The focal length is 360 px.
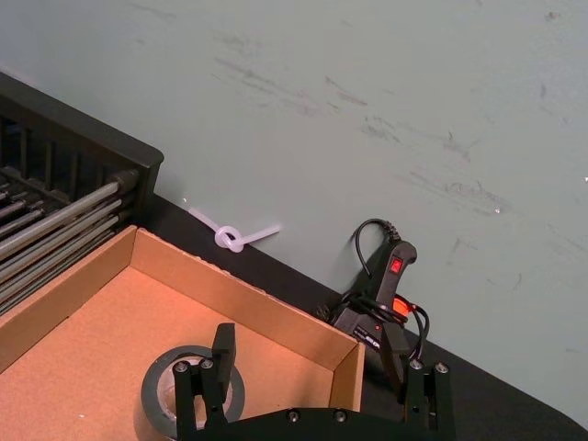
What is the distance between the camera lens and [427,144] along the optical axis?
28.7cm

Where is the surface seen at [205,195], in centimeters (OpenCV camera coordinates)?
(-9.4, -3.2, 37.6)

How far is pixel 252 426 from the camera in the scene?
116 millimetres

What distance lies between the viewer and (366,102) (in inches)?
11.36

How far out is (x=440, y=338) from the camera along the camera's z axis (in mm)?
359

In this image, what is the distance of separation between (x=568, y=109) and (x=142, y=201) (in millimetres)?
316

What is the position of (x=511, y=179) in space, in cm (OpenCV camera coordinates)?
(16.7, -3.6, 27.8)

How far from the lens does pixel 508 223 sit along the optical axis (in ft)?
0.960

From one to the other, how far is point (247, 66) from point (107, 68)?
0.493 ft

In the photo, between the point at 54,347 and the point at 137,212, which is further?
the point at 137,212

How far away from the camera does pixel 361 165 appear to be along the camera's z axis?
311mm

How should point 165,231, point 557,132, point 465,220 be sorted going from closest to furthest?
1. point 557,132
2. point 465,220
3. point 165,231

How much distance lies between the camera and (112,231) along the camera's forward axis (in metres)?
0.274

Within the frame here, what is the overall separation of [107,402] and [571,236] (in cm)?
34.7

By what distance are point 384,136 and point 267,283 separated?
6.69 inches

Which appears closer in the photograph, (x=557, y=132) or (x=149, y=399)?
(x=149, y=399)

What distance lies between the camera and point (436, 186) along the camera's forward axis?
11.73 inches

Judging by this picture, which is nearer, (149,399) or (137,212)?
(149,399)

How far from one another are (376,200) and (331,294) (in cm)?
11.0

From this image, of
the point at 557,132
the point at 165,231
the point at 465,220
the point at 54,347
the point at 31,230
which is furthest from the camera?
the point at 165,231

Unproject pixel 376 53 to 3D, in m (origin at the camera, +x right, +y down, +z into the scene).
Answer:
(0.060, -0.130, 0.272)

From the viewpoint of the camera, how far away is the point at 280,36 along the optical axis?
28.9 centimetres

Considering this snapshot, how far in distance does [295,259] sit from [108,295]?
17.5 centimetres
